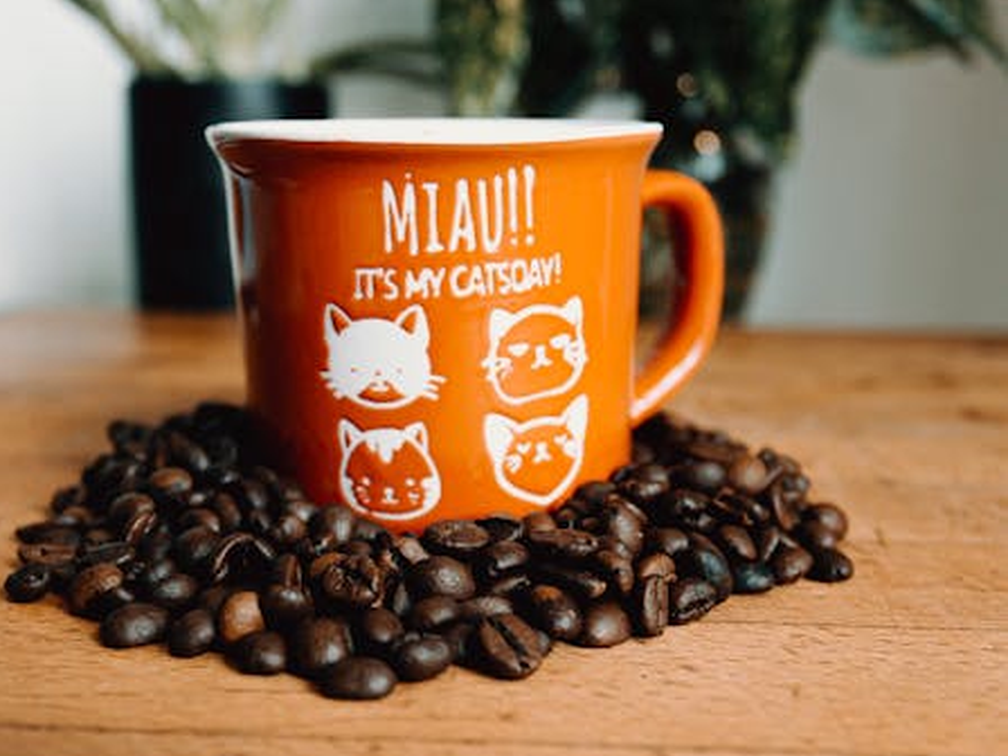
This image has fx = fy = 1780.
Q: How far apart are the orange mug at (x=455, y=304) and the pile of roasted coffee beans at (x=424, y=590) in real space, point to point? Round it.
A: Roughly 6 centimetres.
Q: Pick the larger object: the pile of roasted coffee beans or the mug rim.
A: The pile of roasted coffee beans.
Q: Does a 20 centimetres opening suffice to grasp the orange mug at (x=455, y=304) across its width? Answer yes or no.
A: Yes.
